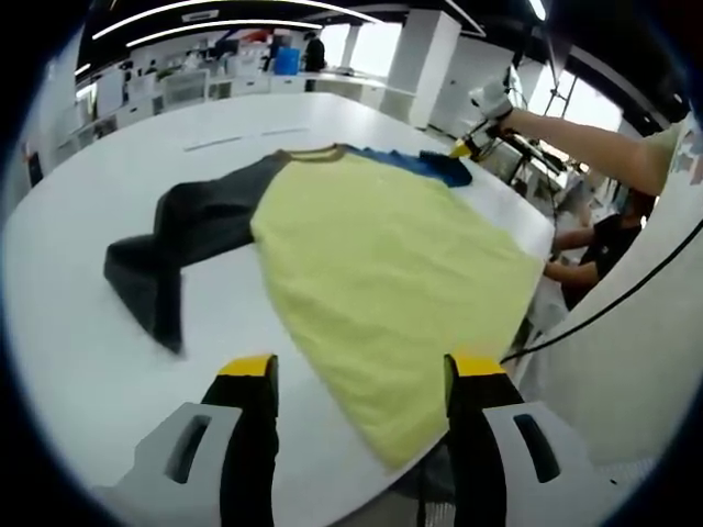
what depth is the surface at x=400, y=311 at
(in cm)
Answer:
20.2 centimetres
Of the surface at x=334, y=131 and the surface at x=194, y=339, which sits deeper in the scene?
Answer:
the surface at x=334, y=131
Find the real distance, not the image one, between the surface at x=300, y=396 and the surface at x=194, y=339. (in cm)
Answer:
9.4 centimetres
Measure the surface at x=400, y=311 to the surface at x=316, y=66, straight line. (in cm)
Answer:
472.0 centimetres
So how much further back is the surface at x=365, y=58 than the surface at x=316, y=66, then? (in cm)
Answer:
78.0 centimetres
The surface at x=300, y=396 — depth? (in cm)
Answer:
13.7 centimetres
